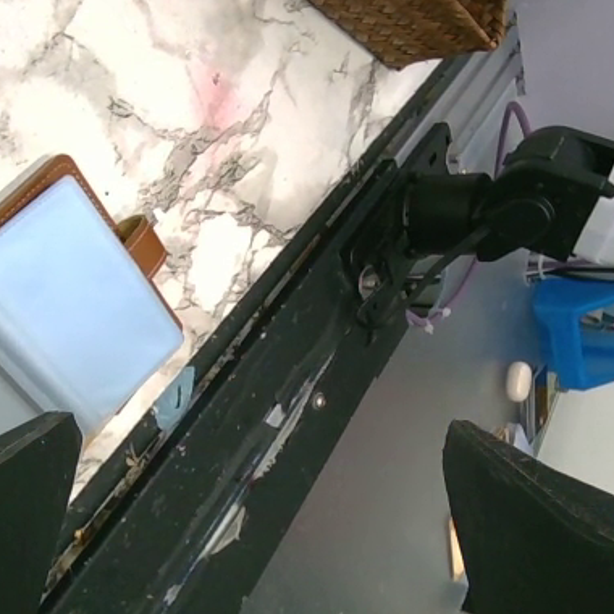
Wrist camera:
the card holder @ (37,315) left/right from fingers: left 4in
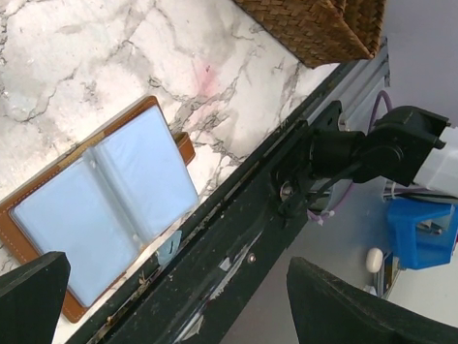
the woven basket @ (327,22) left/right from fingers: right 6in
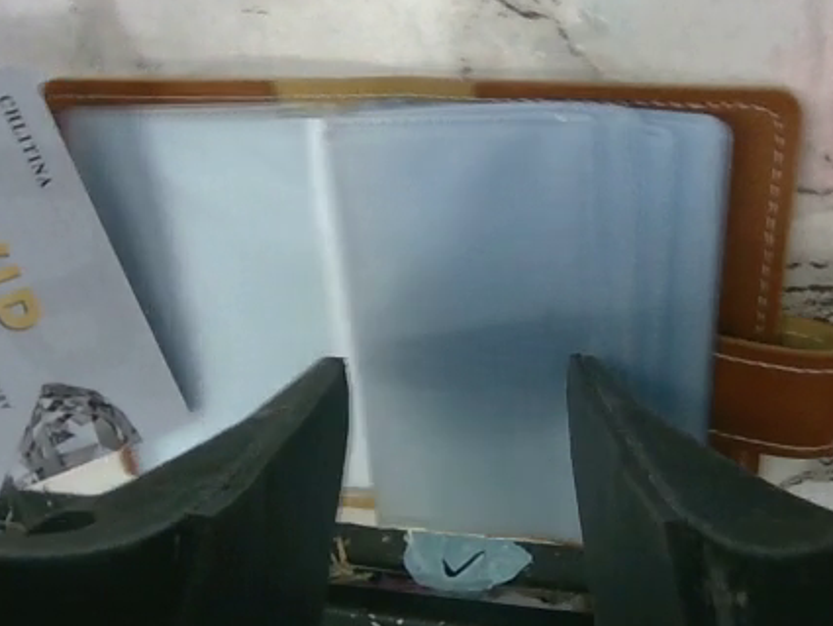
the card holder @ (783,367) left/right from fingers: right 2in
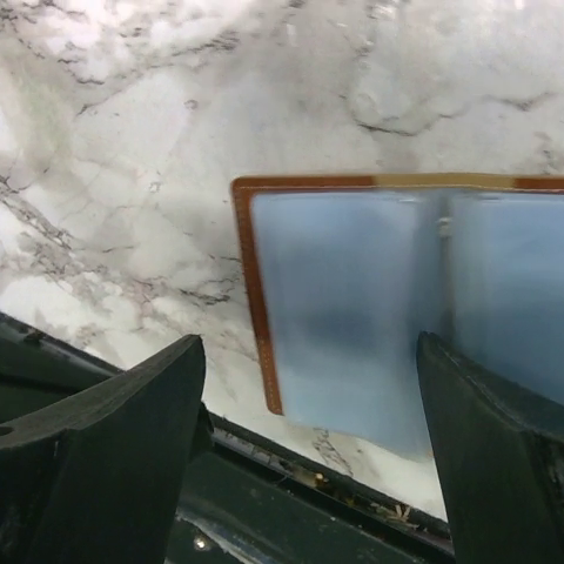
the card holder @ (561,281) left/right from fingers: right 3in
